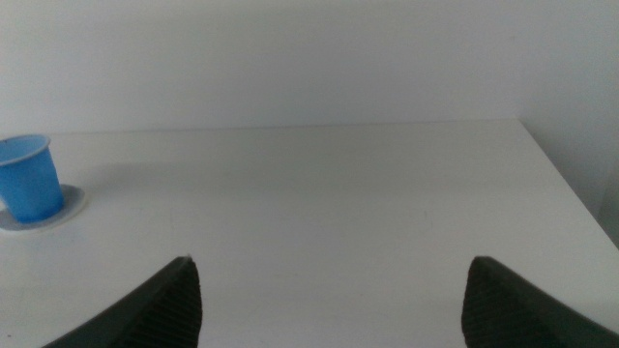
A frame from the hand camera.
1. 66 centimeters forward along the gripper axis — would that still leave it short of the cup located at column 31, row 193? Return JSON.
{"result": false}
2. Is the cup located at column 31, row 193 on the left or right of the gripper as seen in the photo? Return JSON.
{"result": "left"}
